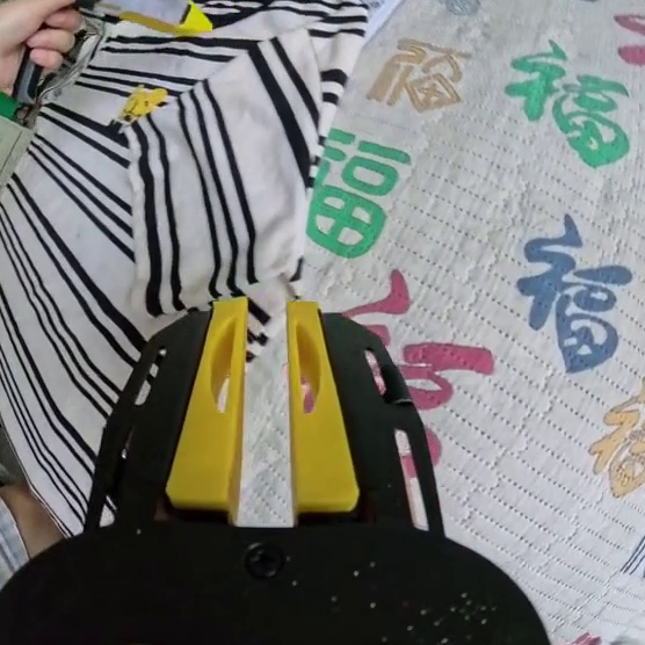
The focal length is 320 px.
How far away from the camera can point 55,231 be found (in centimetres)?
29.0

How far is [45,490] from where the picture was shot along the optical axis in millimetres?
268

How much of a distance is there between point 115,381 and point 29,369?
16.2 cm

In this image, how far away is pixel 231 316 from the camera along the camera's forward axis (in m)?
0.103

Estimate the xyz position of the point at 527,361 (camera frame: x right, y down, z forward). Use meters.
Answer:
(0.118, 0.023, 0.170)

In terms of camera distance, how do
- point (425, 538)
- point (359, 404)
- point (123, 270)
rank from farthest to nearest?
point (123, 270), point (359, 404), point (425, 538)

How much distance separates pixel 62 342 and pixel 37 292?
8.8 centimetres

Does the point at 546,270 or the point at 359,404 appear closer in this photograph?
the point at 359,404

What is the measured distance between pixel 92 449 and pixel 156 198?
24.4cm

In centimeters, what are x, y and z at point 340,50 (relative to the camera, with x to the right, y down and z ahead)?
(2.3, -21.6, 20.8)

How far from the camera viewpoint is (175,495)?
2.21 inches

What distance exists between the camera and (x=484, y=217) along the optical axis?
183 millimetres

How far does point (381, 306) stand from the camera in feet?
0.653

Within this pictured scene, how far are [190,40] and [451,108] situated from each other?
29.7 cm

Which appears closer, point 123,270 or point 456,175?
point 456,175

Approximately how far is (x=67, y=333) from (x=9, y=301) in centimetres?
16.6

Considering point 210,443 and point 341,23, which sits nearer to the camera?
point 210,443

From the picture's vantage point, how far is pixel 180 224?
23.7 centimetres

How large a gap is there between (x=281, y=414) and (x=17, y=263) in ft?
1.363

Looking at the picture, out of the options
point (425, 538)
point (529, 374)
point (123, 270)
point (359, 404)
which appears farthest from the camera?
point (123, 270)

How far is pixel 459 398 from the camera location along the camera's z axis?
0.180 metres

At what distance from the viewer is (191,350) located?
8.7 centimetres

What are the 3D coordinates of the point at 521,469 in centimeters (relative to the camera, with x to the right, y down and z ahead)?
(11.9, 8.5, 16.5)
